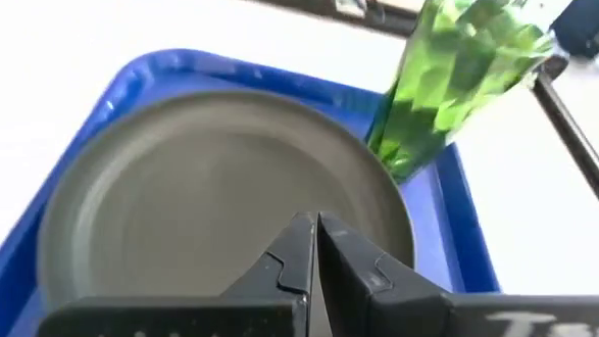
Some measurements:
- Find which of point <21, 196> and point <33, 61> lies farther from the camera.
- point <33, 61>
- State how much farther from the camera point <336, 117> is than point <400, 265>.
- 11.3 in
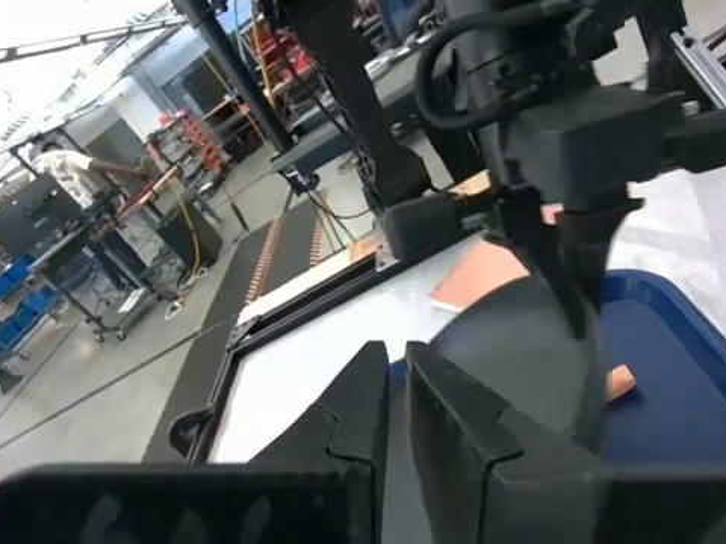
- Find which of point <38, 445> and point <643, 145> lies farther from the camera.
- point <38, 445>
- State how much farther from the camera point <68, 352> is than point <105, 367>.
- 38.9 in
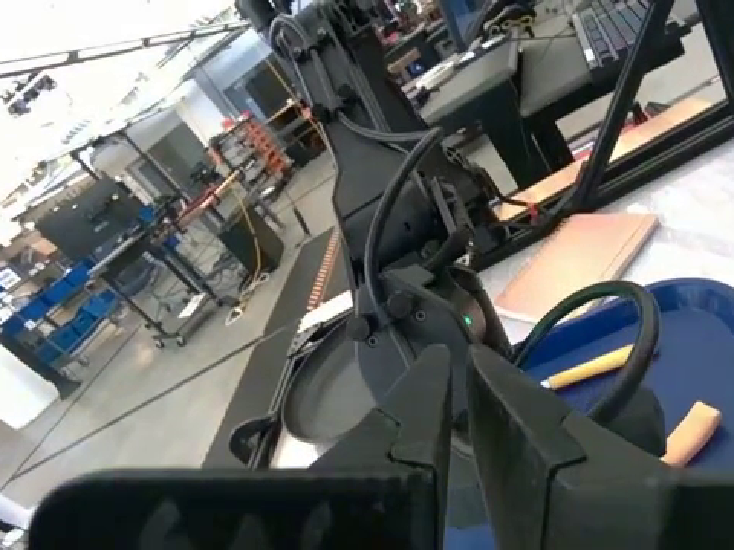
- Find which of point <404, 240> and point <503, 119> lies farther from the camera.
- point <503, 119>
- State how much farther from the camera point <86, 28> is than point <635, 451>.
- 175.4 in
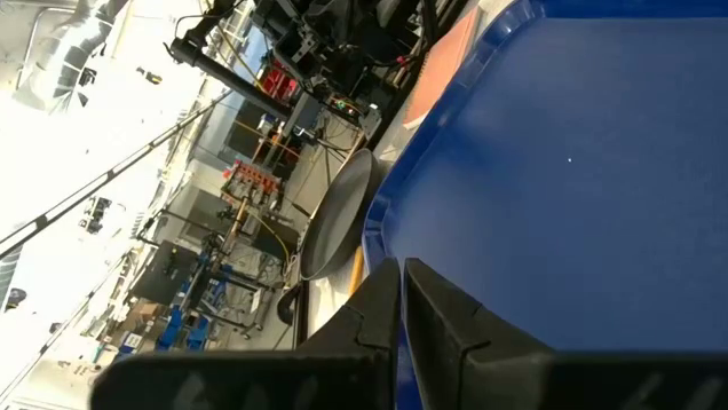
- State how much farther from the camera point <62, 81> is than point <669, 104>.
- 122.5 in
